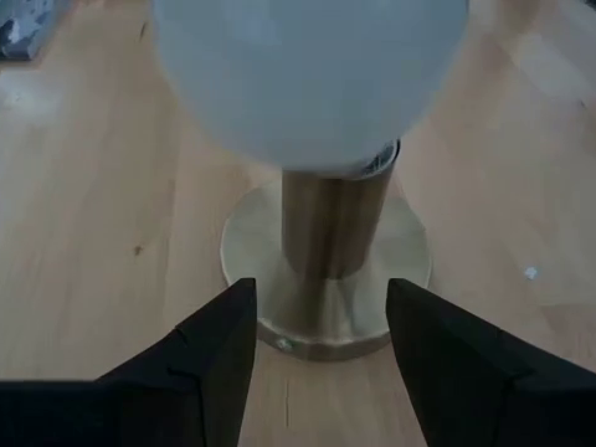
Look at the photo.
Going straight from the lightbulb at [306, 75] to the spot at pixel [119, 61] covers 287 millimeters.
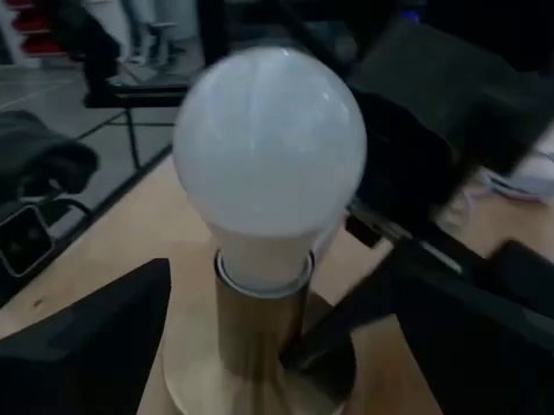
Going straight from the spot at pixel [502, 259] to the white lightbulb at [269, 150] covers 124 millimeters.
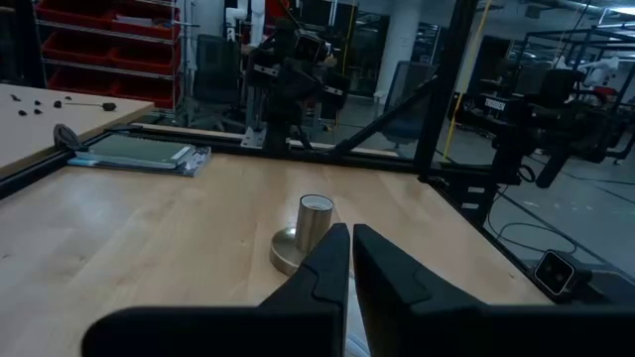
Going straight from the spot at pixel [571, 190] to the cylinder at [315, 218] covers 4358 millimeters.
